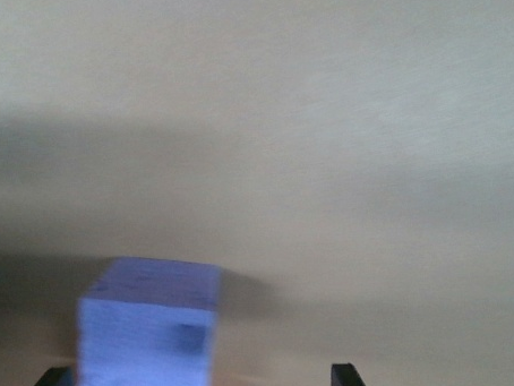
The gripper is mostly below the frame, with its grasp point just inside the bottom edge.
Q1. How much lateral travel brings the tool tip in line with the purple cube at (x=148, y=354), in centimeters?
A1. Just about 2.8 cm left.

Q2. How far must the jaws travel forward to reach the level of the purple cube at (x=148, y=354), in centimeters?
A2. 3.8 cm from the fingertips.

